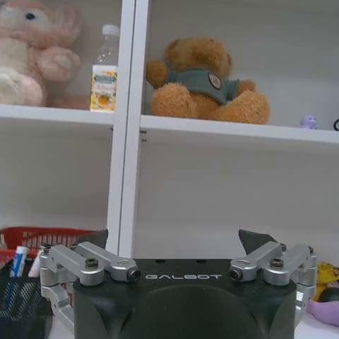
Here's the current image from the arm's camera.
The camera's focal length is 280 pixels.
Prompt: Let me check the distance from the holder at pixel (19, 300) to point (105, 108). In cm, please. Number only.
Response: 29.9

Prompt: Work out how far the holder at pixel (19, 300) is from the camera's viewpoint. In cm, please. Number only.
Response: 36.3

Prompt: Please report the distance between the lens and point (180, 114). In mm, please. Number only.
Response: 424

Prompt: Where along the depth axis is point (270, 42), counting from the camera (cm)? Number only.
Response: 66.1

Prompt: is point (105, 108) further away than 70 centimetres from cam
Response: Nope

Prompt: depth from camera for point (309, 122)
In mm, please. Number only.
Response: 512

